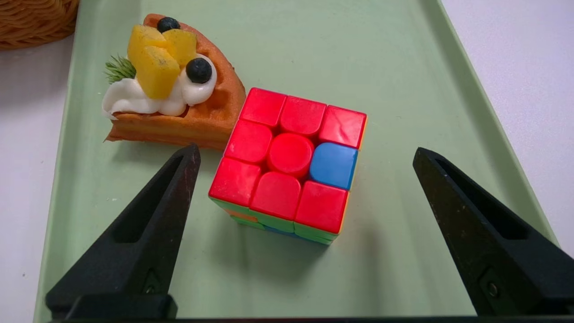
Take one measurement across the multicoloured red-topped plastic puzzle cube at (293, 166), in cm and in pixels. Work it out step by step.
Physical span ≈ 5.5 cm
Edges: (225, 150), (352, 180)
Span in pixels = √((352 - 225)² + (180 - 150)²) = 130 px
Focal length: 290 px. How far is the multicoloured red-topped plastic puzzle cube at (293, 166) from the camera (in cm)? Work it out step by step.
Distance = focal length × physical span / span in pixels = 290 × 5.5 / 130 = 12.3 cm
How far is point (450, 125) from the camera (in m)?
0.185
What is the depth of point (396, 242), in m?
0.162
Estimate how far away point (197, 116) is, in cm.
15.7
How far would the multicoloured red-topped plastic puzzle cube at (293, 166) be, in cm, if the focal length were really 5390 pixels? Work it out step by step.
Distance = focal length × physical span / span in pixels = 5390 × 5.5 / 130 = 228.0 cm
